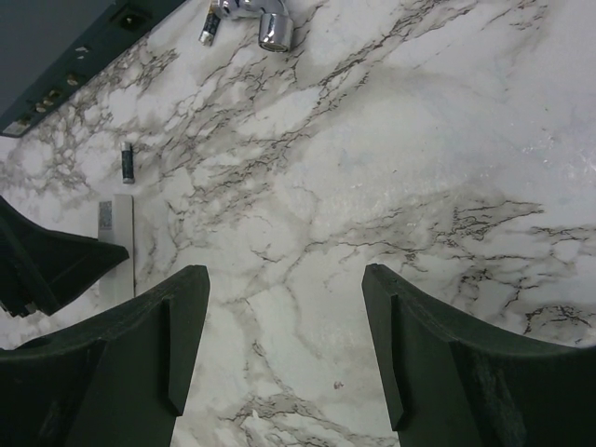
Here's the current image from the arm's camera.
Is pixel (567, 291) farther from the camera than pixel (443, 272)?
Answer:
Nope.
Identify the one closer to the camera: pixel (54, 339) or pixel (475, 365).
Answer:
Pixel (475, 365) is closest.
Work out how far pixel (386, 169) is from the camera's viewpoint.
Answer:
212 millimetres.
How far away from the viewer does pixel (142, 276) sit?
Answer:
Depth: 363 millimetres.
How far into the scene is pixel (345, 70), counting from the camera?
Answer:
The camera is 227 millimetres from pixel (345, 70).
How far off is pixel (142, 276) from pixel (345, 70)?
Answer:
Around 273 millimetres.
